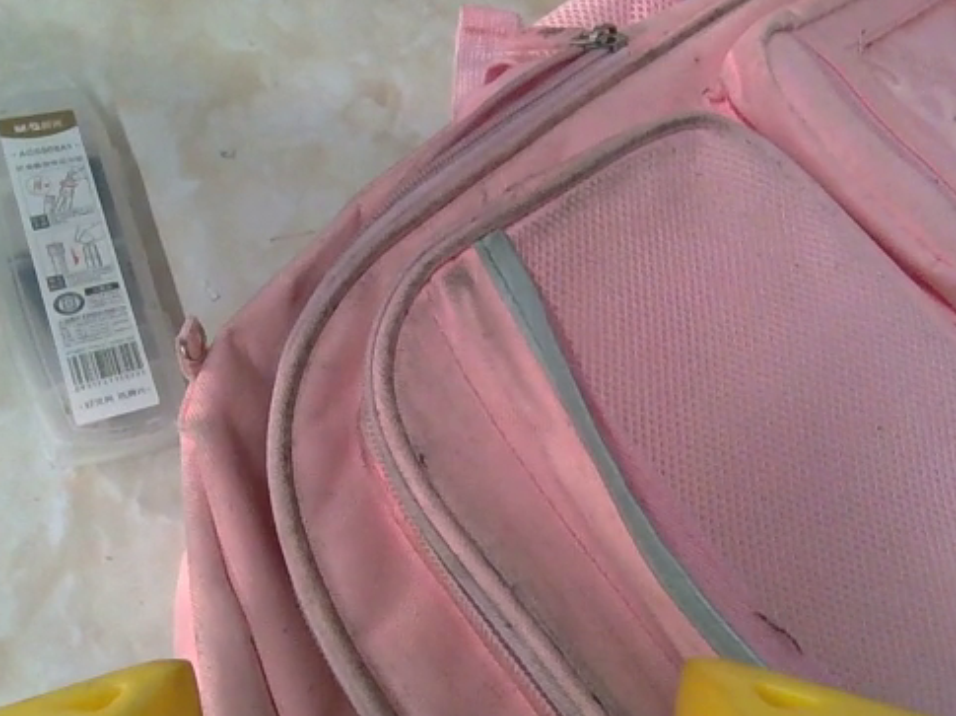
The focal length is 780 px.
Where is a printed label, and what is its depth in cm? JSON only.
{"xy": [109, 383], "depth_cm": 23.1}
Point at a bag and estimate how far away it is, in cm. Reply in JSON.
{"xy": [643, 383], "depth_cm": 18.4}
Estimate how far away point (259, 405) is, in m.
0.194
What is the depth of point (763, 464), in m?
0.181
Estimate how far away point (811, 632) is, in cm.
16.9
